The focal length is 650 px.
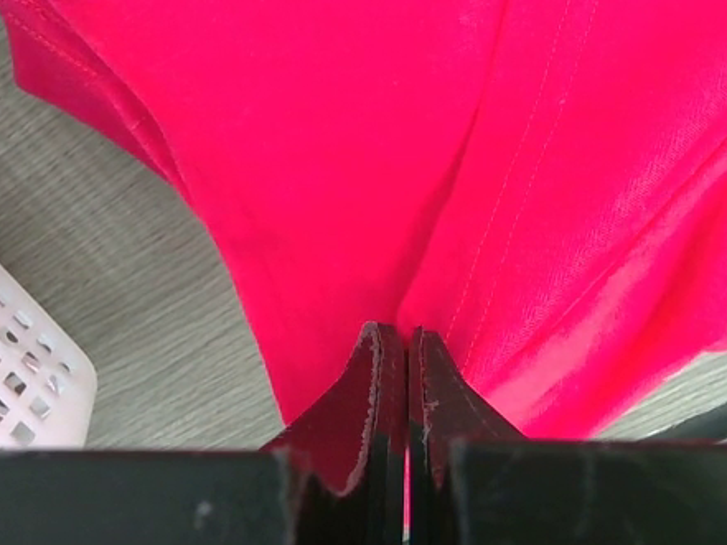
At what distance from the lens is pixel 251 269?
0.596ft

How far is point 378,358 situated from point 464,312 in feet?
0.210

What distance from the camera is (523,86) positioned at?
0.175 meters

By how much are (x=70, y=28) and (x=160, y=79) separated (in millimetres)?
38

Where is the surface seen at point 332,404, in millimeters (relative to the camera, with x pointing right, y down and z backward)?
(-4, 19, -95)

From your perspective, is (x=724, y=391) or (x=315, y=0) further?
(x=724, y=391)

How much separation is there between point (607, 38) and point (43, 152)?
0.600 ft

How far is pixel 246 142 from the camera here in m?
0.174

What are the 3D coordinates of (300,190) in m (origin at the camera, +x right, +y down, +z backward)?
(-0.017, -0.023, -0.178)

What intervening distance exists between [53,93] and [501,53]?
0.136m

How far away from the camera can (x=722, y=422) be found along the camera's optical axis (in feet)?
0.910

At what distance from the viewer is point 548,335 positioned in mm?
211

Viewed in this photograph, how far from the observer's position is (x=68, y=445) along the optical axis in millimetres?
203

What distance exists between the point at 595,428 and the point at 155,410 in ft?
0.572

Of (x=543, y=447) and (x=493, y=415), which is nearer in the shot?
(x=543, y=447)

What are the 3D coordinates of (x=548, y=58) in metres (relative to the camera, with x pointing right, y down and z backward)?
(0.051, -0.059, -0.173)

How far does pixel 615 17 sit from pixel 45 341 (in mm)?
204

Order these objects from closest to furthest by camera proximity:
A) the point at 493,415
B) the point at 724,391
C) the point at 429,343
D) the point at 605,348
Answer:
1. the point at 493,415
2. the point at 429,343
3. the point at 605,348
4. the point at 724,391

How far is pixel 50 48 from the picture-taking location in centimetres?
19.2

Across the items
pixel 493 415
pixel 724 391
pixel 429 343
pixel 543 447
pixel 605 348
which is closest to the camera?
pixel 543 447

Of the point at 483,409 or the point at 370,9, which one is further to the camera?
the point at 370,9

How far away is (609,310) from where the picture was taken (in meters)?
0.214

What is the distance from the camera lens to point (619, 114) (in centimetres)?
17.5
